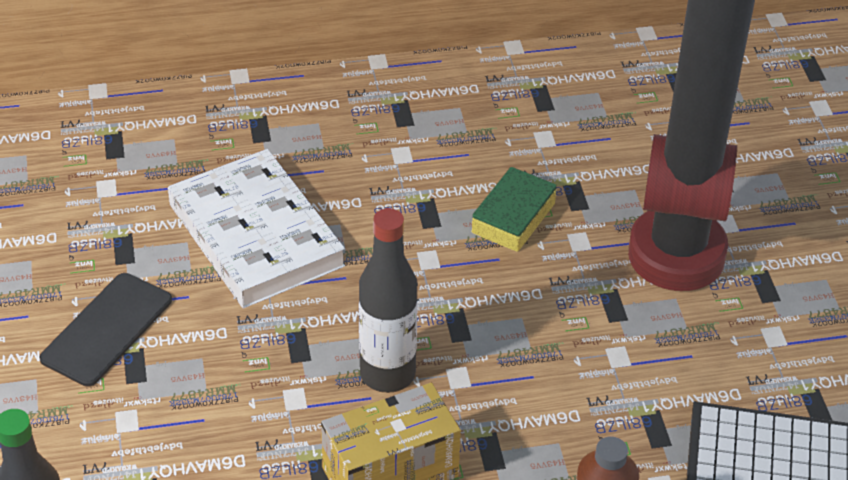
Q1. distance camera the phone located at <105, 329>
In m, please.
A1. The phone located at <105, 329> sits about 1.96 metres away.

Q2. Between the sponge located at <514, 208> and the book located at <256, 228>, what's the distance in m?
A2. About 0.29 metres apart.

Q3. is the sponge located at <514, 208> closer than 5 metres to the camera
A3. Yes

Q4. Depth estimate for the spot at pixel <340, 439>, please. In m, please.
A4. I'd estimate 1.78 metres.

